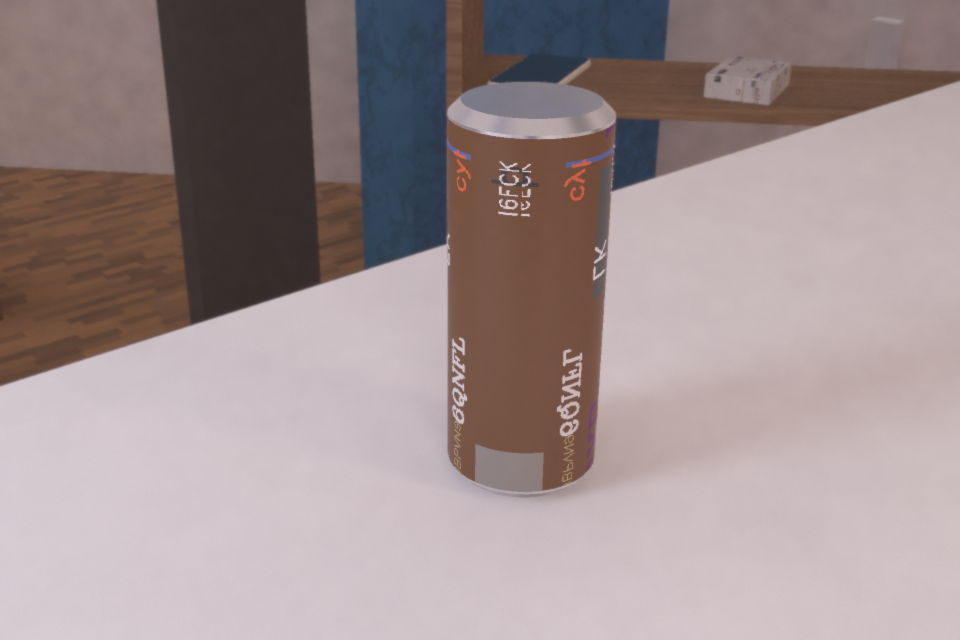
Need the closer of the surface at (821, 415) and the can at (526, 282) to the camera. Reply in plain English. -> Pretty sure it's the can at (526, 282).
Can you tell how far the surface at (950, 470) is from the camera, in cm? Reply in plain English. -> I'd estimate 41.9 cm.
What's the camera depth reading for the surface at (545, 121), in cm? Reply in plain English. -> It's 34.3 cm away.
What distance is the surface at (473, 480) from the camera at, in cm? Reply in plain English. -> I'd say 40.1 cm.
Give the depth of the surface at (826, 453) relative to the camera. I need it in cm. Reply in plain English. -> About 42.9 cm from the camera.
